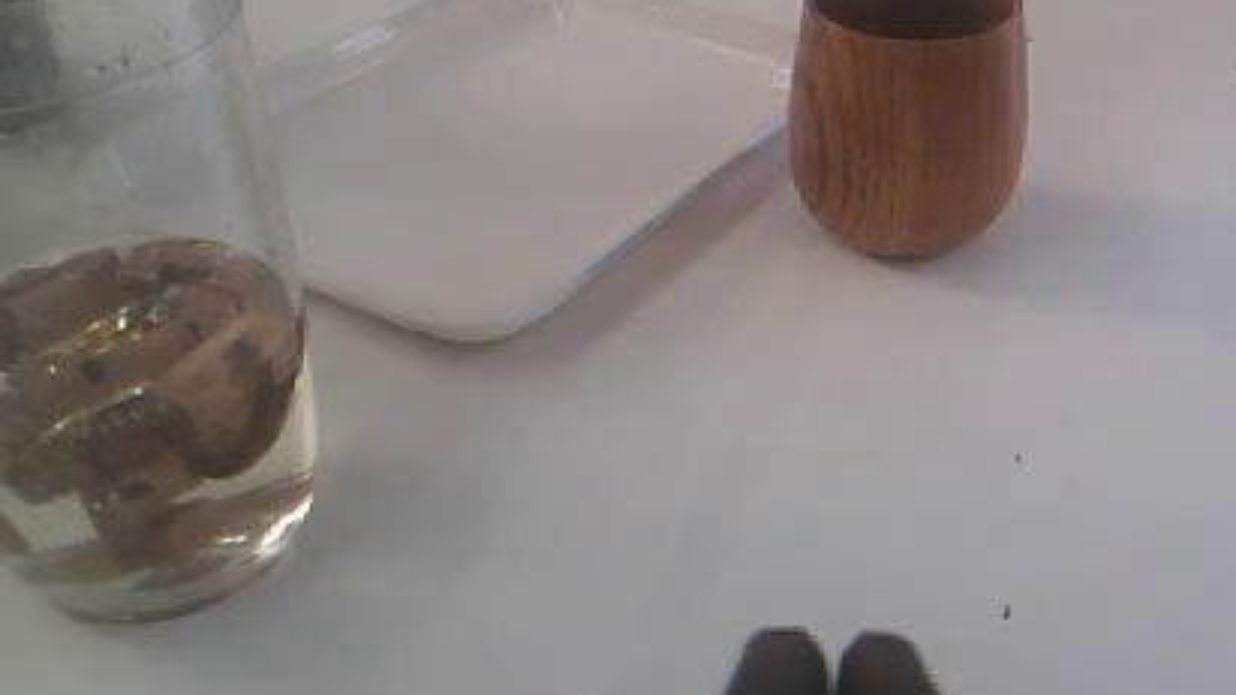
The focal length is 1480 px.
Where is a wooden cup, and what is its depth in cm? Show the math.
Position in the image: (906, 109)
Opposite edges: (792, 109), (1026, 109)
Size in the image = 1026 - 792 = 234 px
Actual size ≈ 7.2 cm
Depth = focal length * actual size / size in the image = 1480 * 7.2 / 234 = 45.5 cm
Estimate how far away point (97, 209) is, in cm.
27.1
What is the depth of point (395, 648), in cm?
33.5
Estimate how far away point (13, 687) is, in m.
0.33
